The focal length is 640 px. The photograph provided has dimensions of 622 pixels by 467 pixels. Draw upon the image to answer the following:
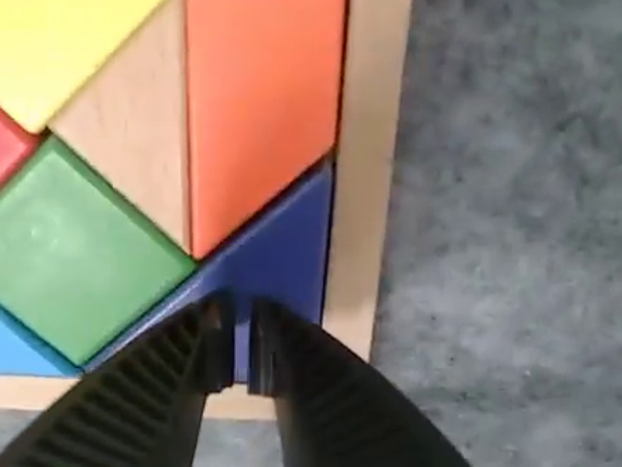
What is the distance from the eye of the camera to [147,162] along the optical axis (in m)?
0.112

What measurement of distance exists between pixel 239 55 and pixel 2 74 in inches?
1.60

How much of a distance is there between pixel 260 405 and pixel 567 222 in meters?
0.072

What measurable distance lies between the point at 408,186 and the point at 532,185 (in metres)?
0.023

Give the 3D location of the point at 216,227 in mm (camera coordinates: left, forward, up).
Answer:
(18, 118, 1)

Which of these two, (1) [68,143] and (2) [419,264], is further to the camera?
(2) [419,264]

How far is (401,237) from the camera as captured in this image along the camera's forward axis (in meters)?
0.131

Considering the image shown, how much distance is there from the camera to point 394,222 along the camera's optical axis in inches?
5.11

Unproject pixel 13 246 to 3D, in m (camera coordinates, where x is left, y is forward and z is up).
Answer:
(0.056, 0.118, -0.002)

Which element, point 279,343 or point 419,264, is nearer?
point 279,343

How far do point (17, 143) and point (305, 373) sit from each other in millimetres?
63

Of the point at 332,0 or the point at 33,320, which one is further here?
the point at 33,320

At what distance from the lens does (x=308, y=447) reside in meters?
0.091

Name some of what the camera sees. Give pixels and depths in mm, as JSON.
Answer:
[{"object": "orange parallelogram", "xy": [264, 54], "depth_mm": 104}, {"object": "dark blue triangle", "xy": [285, 240], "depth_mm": 120}, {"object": "green square", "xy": [66, 246], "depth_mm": 118}, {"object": "wood-coloured triangle", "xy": [137, 133], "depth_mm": 109}]

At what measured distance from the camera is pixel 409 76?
11.7 centimetres

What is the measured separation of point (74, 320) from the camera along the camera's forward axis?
4.93 inches

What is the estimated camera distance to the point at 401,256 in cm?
13.3

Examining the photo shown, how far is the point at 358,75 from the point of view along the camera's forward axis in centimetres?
10.7
